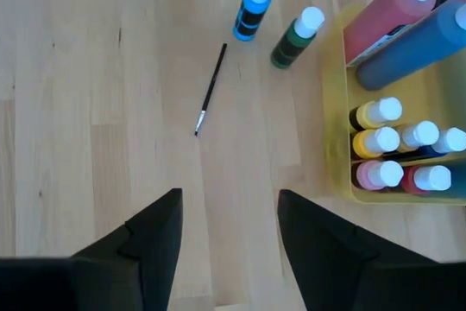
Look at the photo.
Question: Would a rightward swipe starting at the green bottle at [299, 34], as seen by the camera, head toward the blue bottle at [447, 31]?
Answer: yes

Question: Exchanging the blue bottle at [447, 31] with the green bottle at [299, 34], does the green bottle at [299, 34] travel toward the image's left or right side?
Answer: right

